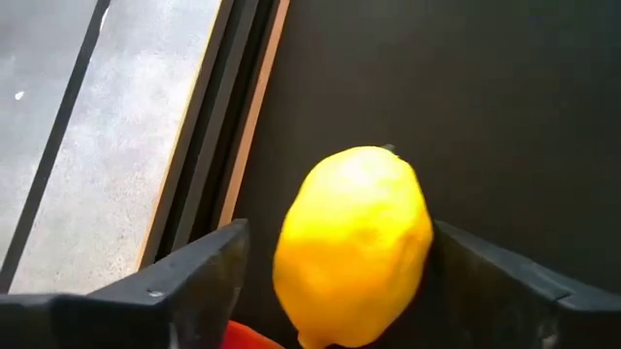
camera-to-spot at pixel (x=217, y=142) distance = 5 inches
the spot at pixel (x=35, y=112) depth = 47 inches
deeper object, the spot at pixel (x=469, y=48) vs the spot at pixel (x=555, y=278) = the spot at pixel (x=469, y=48)
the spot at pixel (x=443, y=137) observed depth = 5 inches
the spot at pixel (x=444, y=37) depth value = 5 inches
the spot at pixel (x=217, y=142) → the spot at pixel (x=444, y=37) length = 4 inches
